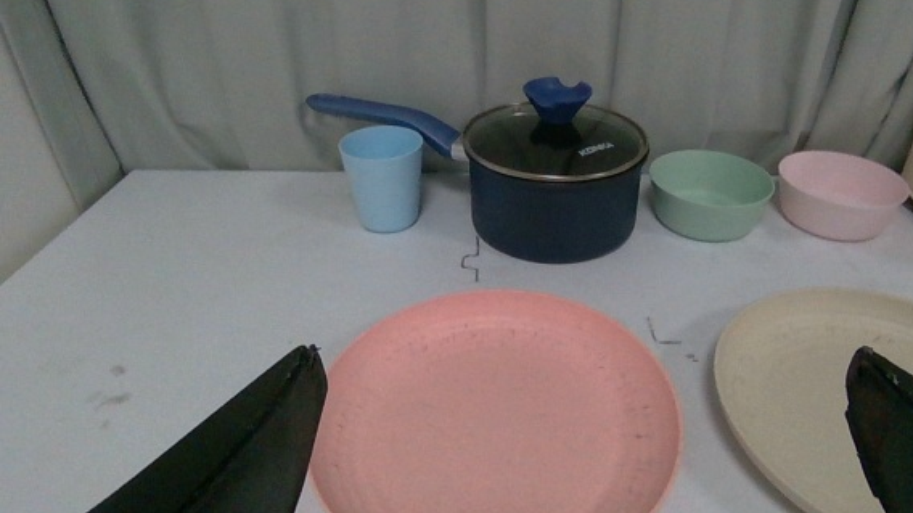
| the pink plate located at column 495, row 433 forward separation from fingertips along the gripper's pointing direction (centimeters) | 20.6 |
| the beige plate located at column 804, row 391 forward separation from fingertips along the gripper's pointing direction (centimeters) | 24.0 |
| the pink plate located at column 495, row 433 in-plane TCP correction (centimeters; count right and up as positive) | -2.0, -25.3 |
| the beige plate located at column 804, row 391 lateral position vs fingertips (centimeters; positive means right) | 19.0 |
| the beige plate located at column 804, row 391 vertical displacement from gripper boresight, wrist camera (centimeters; count up as positive) | -25.2 |
